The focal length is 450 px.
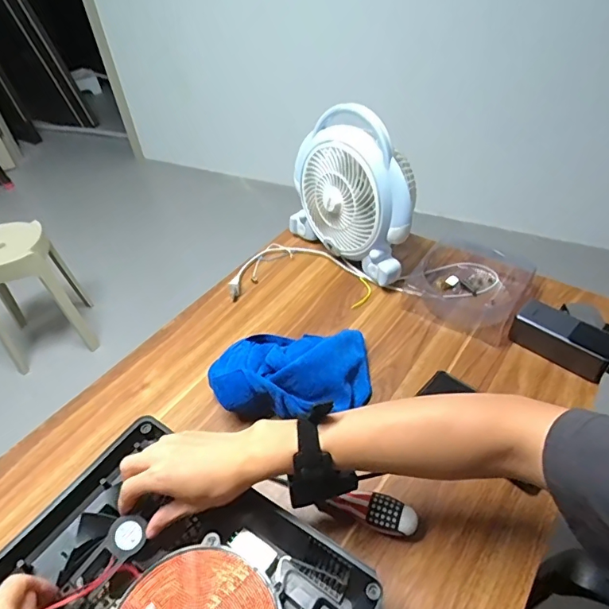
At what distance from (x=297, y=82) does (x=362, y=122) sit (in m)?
1.203

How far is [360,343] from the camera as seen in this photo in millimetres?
666

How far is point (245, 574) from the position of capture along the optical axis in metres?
0.428

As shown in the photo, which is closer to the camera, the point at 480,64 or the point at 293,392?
the point at 293,392

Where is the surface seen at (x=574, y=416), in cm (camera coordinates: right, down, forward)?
(21.2, 8.8, 35.7)

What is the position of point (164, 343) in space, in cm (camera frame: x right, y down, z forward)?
(-21.9, 6.0, 71.3)

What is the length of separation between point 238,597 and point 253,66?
6.288 ft

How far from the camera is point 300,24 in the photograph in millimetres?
1457

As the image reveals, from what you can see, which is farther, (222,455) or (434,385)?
(434,385)

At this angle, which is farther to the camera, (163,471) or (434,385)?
(434,385)

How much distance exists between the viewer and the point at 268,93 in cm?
193.5

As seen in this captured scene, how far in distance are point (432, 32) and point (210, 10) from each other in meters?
1.261

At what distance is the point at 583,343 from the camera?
0.606 m

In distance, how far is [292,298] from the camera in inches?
30.67

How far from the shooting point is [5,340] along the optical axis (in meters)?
1.598

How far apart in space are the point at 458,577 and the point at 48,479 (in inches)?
19.27

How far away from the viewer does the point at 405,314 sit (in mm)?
733

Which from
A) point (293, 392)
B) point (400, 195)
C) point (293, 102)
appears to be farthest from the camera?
point (293, 102)

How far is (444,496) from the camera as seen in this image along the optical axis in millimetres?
508

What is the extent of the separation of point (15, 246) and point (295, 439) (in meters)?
1.428

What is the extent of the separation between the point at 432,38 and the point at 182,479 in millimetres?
997

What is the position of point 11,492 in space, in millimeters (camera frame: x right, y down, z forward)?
(-356, 228, 552)

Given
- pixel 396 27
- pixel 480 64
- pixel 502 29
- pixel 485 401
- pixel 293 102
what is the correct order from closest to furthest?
1. pixel 485 401
2. pixel 502 29
3. pixel 480 64
4. pixel 396 27
5. pixel 293 102
